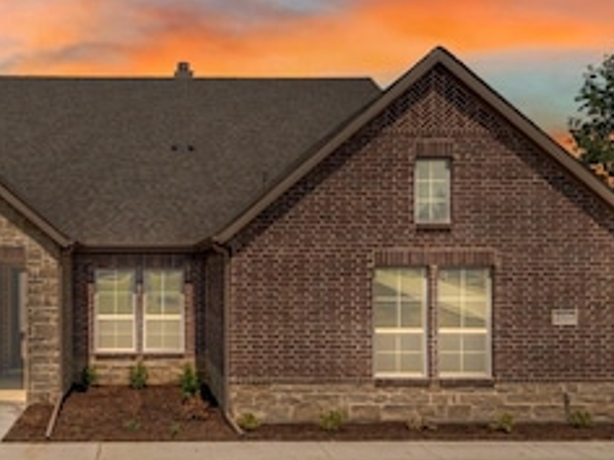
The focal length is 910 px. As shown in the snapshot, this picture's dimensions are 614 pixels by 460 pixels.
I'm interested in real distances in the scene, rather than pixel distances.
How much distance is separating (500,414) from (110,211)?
11.0 m

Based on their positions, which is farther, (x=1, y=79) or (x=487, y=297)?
(x=1, y=79)

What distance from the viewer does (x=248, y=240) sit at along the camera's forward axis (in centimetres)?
1889

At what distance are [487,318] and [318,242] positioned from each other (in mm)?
3886

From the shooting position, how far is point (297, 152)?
1061 inches

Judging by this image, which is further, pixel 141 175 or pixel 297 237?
pixel 141 175

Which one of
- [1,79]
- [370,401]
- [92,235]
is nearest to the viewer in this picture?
[370,401]

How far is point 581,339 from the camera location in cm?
2004

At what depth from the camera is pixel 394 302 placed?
19.6m

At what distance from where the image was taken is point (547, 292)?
20.0 metres

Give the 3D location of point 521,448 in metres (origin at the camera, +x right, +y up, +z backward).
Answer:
(3.79, -3.97, -17.26)

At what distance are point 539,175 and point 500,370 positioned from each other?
4129 millimetres

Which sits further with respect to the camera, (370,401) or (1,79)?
(1,79)

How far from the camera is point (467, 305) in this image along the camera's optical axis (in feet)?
65.1

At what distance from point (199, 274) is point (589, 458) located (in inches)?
417

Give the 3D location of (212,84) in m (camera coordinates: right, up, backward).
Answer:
(-3.06, 4.60, -28.89)

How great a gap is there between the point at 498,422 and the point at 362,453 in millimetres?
3872

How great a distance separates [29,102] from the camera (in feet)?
89.4

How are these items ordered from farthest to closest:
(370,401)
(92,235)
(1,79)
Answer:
1. (1,79)
2. (92,235)
3. (370,401)

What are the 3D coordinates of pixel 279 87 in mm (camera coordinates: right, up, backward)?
(-947, 4500, -29149)

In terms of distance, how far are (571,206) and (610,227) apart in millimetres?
918

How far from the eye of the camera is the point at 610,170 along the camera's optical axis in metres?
50.1

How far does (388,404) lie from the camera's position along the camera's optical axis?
19.1 metres
